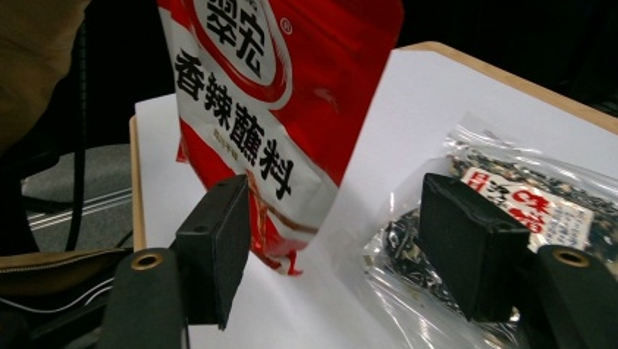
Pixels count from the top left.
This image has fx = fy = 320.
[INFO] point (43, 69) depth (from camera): 28.2 cm
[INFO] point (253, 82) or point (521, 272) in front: Point (521, 272)
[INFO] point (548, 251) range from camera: 6.4 cm
